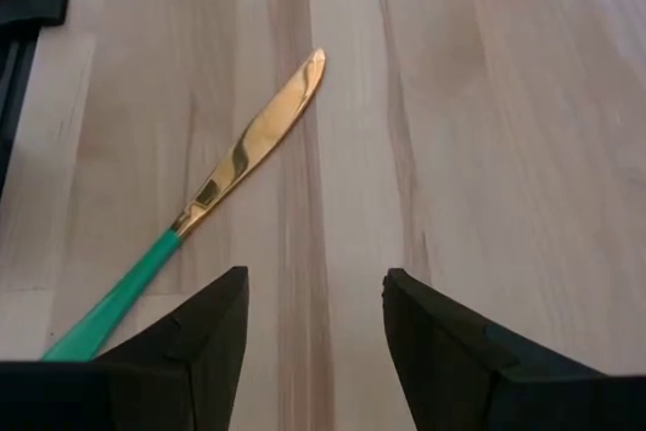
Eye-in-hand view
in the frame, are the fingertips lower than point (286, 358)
No.

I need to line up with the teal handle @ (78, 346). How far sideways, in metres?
Best guess: 0.109 m left.

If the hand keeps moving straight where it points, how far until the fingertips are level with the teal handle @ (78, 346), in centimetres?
Still 5.9 cm.

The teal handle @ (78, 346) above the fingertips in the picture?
No.

